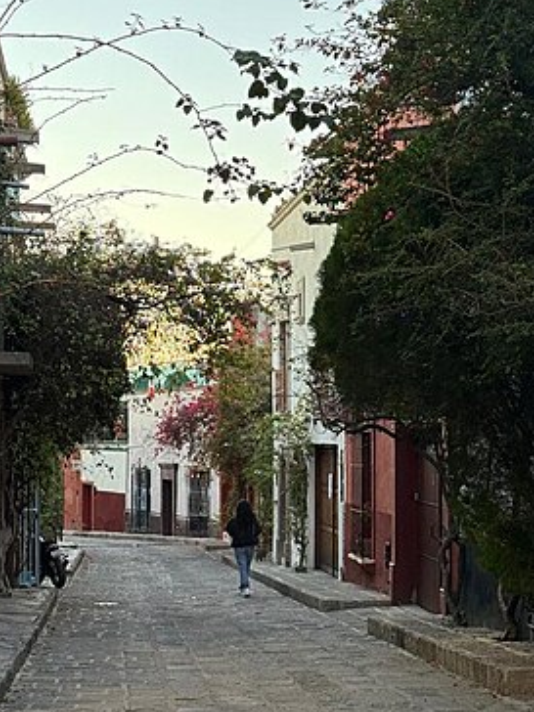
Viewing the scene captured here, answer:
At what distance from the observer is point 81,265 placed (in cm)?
2441

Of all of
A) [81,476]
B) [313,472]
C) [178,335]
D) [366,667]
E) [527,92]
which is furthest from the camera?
[81,476]

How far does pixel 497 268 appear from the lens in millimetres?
12824

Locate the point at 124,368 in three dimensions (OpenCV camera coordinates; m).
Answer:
(-2.13, 0.19, 26.52)

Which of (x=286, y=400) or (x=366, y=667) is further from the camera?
(x=286, y=400)

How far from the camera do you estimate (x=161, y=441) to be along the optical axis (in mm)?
53702

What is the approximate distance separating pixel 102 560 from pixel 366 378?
106 ft

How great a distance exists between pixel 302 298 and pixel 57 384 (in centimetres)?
1334

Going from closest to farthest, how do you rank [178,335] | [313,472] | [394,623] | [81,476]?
[394,623] → [178,335] → [313,472] → [81,476]

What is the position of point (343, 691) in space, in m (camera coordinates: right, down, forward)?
(0.69, 3.04, 16.06)

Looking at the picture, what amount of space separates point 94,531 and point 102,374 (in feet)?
168

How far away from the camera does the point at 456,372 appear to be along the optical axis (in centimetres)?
1485

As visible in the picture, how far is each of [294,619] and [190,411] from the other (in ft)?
76.6

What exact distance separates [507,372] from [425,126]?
248cm

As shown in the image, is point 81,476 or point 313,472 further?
point 81,476

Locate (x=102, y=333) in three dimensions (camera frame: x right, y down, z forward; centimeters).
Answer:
(-236, -32, 2564)

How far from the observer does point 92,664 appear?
18.8 metres

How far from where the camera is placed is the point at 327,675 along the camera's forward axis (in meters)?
17.5

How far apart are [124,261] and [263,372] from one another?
60.3 ft

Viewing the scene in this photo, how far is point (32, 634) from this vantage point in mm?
20738

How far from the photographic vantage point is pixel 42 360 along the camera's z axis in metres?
26.1

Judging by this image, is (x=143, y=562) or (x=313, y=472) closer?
(x=313, y=472)

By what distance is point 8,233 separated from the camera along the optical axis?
69.5 ft
